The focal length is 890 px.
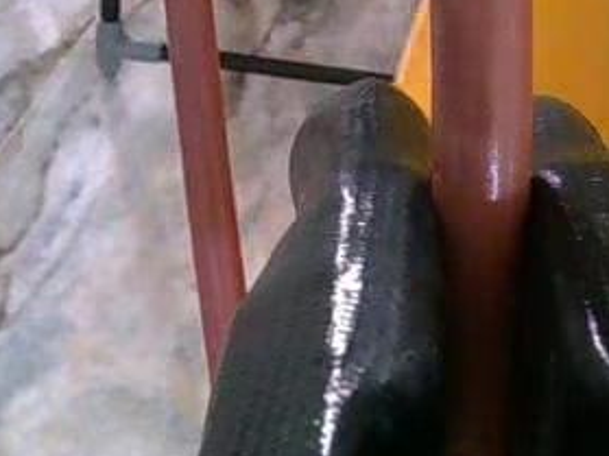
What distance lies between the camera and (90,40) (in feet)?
2.731

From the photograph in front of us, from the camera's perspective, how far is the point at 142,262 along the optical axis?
2.558ft

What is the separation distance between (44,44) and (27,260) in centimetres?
20.3

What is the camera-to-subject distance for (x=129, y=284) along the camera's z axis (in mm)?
774

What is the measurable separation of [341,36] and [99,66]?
23.4cm

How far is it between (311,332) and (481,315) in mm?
18

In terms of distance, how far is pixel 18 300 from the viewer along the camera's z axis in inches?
29.87

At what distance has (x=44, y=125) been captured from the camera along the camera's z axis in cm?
80.2

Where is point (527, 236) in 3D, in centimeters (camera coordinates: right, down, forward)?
(1.8, 0.1, 7.1)

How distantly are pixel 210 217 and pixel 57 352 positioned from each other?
618mm

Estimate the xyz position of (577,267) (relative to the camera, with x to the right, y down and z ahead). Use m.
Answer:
(0.020, 0.003, 0.064)

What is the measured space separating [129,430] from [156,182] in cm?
20.8

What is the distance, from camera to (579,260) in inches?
2.51

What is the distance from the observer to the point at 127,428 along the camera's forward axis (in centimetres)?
74.1

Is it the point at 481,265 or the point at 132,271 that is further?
the point at 132,271

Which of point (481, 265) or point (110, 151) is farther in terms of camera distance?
point (110, 151)

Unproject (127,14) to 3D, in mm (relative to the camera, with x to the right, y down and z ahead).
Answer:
(-166, -202, 834)

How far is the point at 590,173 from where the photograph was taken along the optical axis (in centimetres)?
7.1

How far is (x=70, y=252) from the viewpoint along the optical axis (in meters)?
0.775

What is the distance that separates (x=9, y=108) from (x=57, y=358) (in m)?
0.226
